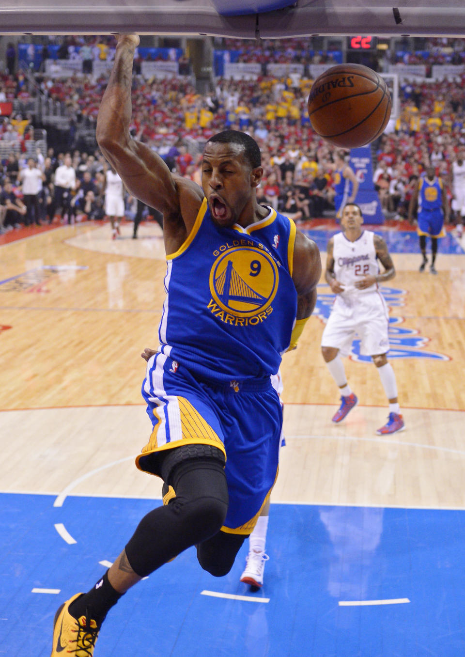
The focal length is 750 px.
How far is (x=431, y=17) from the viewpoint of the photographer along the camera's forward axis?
324 centimetres

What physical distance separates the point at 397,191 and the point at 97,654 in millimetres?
18810

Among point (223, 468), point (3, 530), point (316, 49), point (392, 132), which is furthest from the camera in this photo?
point (316, 49)

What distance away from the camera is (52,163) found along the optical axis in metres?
20.7

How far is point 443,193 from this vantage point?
13.7 metres

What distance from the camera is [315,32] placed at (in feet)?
10.9

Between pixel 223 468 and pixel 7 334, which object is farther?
pixel 7 334

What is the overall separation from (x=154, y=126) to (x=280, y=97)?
14.1ft

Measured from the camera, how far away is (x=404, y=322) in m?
9.93

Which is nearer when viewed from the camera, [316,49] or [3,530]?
[3,530]

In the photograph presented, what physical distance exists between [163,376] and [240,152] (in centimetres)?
90

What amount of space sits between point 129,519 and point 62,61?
24.0 metres

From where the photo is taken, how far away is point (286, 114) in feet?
79.5

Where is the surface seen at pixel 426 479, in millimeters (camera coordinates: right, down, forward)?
(1383, 1073, 5352)

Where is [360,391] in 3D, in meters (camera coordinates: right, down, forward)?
(1.26, 0.62, 7.40)

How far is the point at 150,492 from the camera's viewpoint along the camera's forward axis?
5148mm

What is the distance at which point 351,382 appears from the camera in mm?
7668

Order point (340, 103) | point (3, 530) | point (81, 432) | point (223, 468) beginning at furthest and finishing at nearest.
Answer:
point (81, 432) → point (3, 530) → point (340, 103) → point (223, 468)

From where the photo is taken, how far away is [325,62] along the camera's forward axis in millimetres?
25828

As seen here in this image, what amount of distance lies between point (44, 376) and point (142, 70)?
21.1 metres

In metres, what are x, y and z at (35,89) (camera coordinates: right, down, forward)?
(-6.39, -7.74, 24.38)

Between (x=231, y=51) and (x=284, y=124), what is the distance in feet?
18.7

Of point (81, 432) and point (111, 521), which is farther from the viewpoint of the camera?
point (81, 432)
